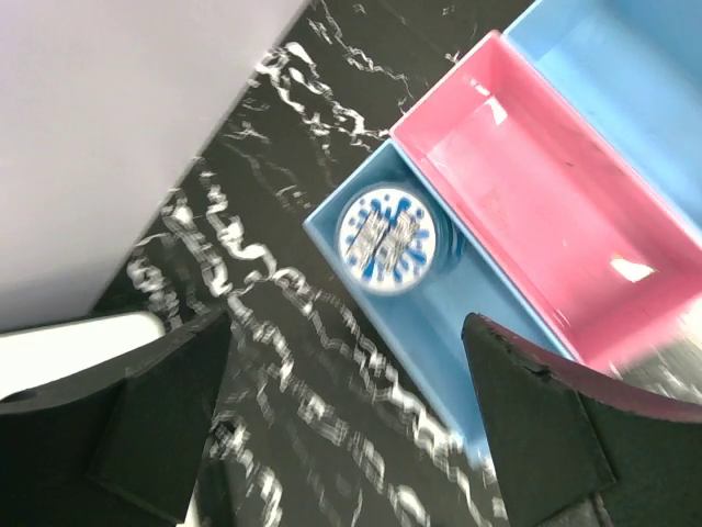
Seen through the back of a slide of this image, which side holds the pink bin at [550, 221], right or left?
left
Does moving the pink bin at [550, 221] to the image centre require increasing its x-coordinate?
no
